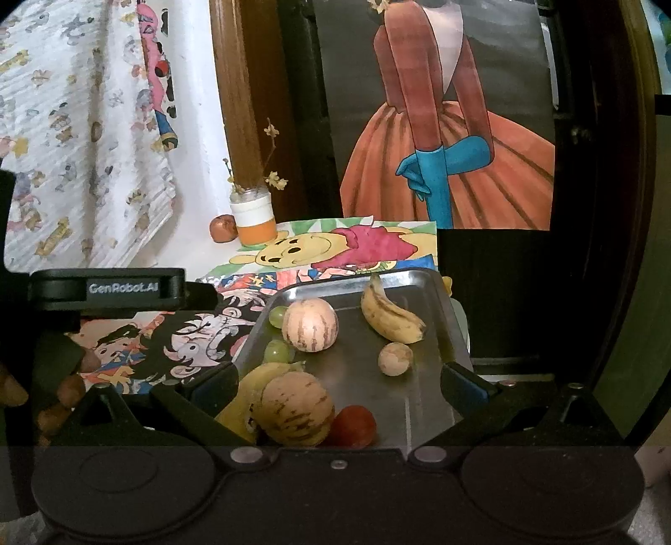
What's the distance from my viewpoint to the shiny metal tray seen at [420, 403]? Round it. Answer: 22 cm
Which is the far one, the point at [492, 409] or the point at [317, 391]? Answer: The point at [317, 391]
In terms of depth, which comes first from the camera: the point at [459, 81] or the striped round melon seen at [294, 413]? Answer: The striped round melon seen at [294, 413]
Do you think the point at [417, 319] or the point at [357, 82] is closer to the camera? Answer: The point at [417, 319]
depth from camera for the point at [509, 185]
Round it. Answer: 71 cm
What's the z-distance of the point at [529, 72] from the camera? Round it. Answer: 54 cm
